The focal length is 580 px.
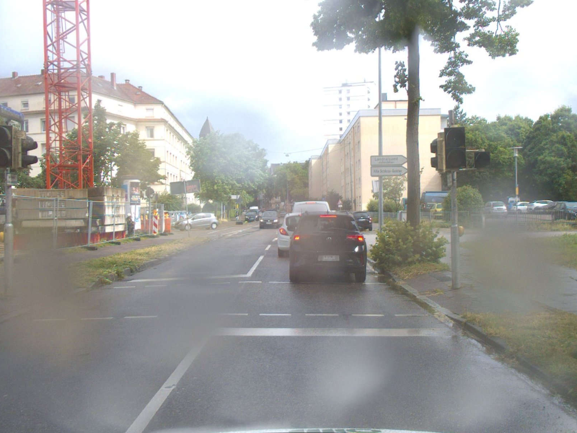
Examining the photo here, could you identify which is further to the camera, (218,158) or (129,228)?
(218,158)

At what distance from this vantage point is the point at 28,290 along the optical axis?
12.2 meters

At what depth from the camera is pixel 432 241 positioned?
15.0m

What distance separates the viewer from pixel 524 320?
7.49 m

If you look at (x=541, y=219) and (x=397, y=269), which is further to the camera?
(x=541, y=219)

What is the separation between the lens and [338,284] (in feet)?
41.8

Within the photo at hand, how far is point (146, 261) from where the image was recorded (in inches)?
738

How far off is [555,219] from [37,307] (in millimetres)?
38731

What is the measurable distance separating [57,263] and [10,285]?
661cm

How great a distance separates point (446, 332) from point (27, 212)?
29785 millimetres

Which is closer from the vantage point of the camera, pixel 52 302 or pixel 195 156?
pixel 52 302

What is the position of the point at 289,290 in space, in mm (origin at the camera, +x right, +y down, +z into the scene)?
(26, 1478, 12248)

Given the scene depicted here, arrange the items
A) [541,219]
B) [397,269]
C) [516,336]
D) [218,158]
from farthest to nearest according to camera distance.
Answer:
[218,158], [541,219], [397,269], [516,336]

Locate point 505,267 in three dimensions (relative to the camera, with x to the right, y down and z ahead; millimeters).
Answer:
(5012, 1120, 13349)

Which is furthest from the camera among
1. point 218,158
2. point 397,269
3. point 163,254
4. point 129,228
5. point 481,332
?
point 218,158

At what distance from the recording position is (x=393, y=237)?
15.2 meters

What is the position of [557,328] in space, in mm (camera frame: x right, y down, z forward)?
(3210, 1274, 6872)

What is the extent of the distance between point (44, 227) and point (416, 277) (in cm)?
2524

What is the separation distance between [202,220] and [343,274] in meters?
39.9

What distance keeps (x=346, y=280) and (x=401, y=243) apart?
2.68 metres

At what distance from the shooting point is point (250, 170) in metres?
71.5

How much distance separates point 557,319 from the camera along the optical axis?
286 inches

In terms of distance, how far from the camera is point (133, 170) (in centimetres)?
4557
